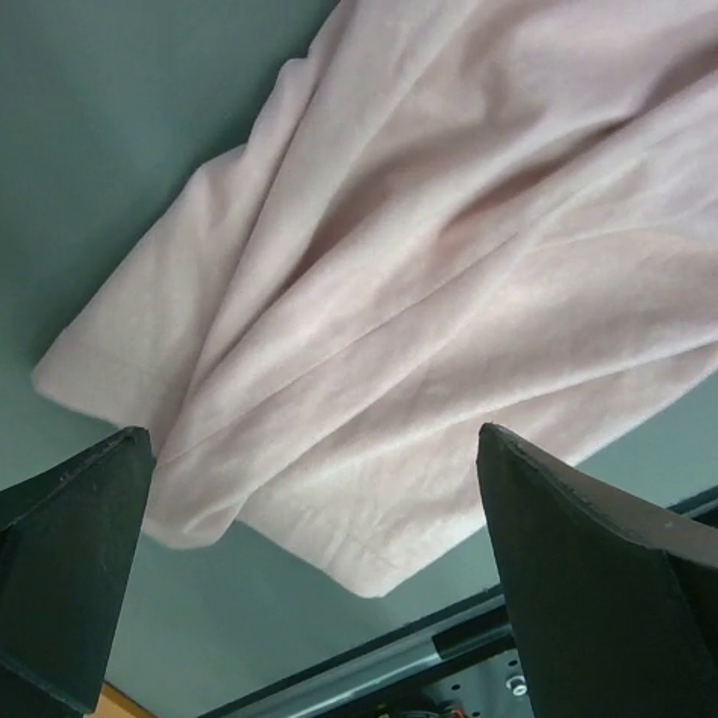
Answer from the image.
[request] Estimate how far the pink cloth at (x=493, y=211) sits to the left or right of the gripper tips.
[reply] right by 6.3 centimetres
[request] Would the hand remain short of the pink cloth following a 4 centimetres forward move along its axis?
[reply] yes
